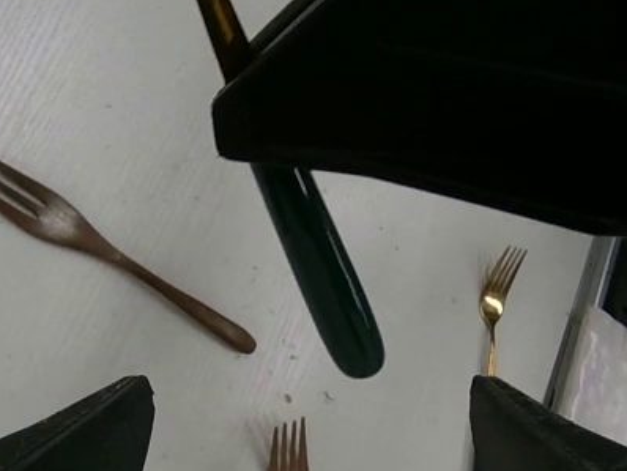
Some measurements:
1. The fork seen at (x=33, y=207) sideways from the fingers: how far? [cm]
That's 13.7 cm left.
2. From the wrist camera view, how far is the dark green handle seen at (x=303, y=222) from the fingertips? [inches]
Roughly 1.6 in.
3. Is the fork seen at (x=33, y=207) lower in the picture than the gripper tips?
No.
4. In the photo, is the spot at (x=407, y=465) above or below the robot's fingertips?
In the photo, the spot at (x=407, y=465) is below the robot's fingertips.
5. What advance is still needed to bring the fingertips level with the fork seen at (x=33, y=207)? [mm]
I'd say 148 mm.
